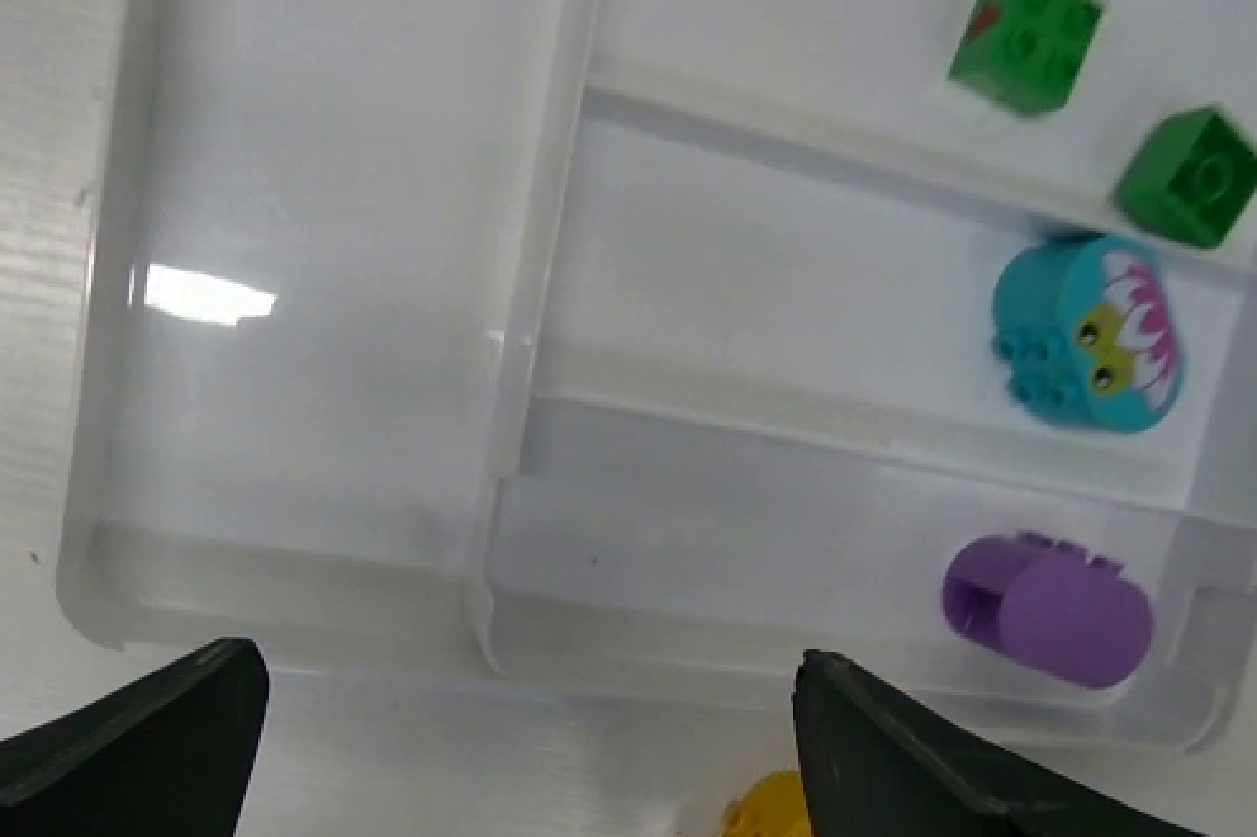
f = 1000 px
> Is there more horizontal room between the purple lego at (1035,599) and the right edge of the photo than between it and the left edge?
No.
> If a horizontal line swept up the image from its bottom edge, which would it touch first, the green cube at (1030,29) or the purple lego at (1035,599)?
The purple lego.
